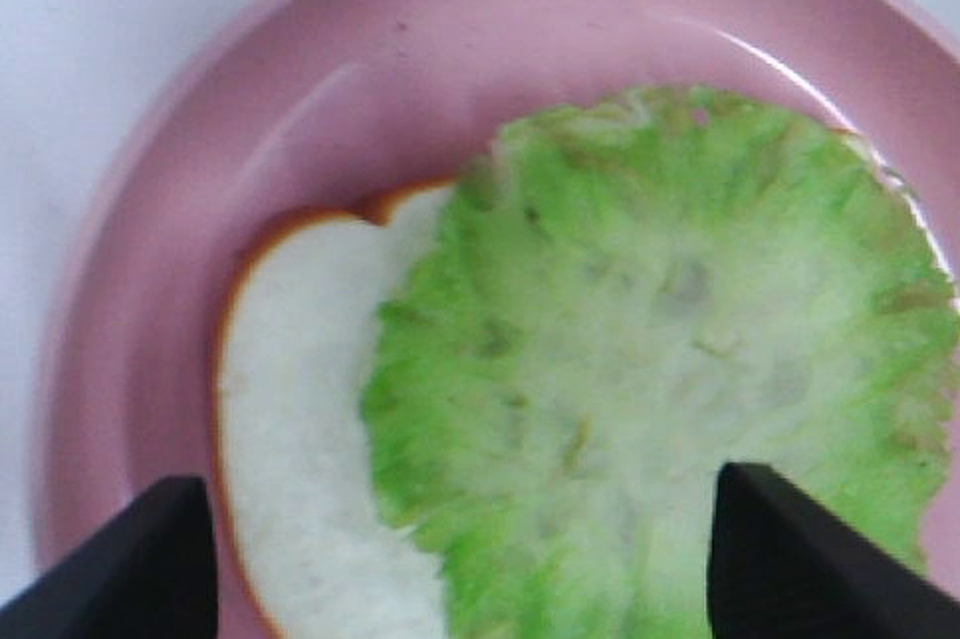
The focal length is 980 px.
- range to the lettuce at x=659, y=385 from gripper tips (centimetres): 7.0
